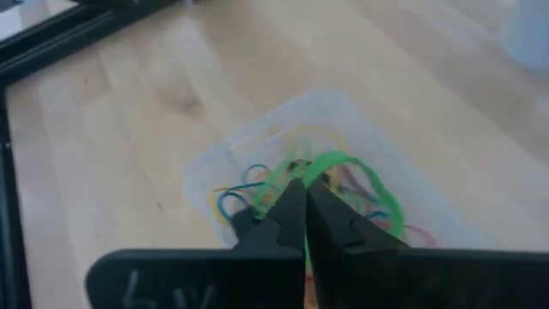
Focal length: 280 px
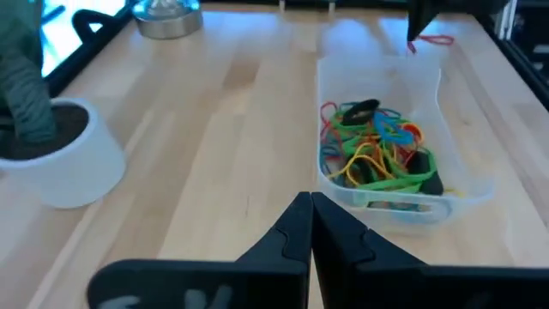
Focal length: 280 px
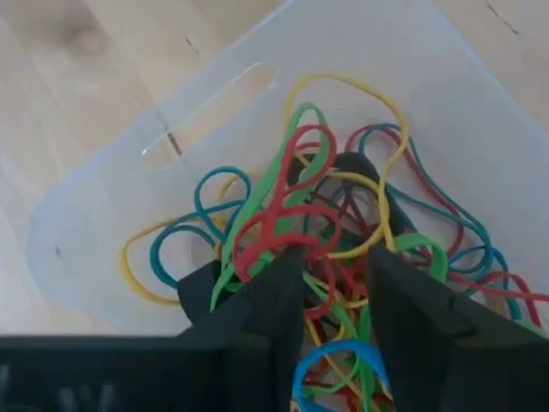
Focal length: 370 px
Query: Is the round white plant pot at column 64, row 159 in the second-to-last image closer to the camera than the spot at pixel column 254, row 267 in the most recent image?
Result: No
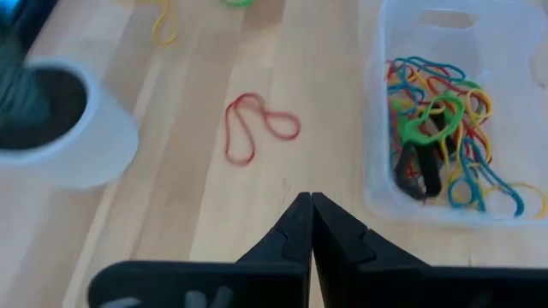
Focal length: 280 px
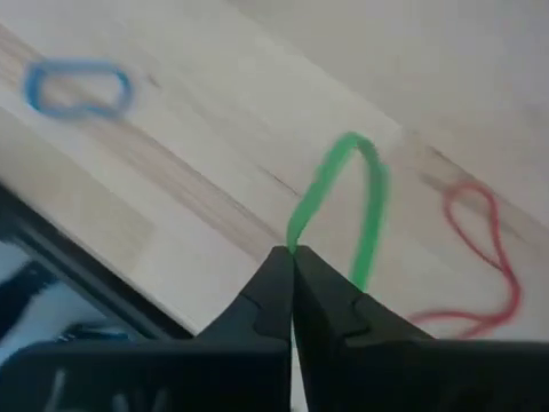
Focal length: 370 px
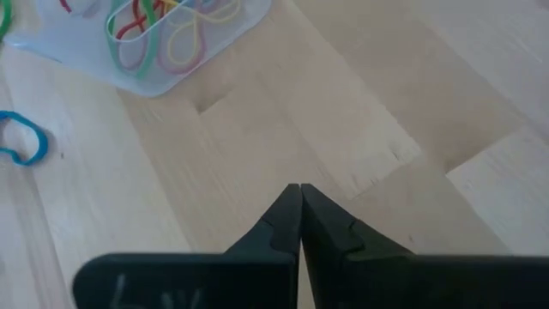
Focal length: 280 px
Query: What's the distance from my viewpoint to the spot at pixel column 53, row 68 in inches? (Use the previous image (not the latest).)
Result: Roughly 9.4 inches
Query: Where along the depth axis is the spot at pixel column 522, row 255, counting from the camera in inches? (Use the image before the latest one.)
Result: Roughly 8.6 inches
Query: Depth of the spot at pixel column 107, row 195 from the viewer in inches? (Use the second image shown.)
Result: Roughly 11.8 inches
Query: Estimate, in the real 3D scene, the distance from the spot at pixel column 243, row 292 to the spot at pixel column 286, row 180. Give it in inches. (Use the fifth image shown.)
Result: Roughly 6.3 inches
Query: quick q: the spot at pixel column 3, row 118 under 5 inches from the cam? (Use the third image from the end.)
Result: No
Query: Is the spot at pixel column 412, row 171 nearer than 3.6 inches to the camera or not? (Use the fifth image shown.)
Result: No
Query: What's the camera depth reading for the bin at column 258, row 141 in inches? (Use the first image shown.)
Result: Roughly 11.9 inches
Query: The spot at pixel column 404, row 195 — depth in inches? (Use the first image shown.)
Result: Roughly 10.2 inches
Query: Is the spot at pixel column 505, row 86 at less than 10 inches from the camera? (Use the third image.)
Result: Yes
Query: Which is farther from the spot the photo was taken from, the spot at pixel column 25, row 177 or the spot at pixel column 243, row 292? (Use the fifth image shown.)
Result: The spot at pixel column 25, row 177
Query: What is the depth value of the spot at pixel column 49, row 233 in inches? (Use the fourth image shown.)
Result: Roughly 9.5 inches
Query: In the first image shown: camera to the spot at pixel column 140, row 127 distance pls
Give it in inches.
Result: Roughly 13.0 inches
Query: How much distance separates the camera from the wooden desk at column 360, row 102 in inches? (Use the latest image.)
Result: Roughly 6.3 inches
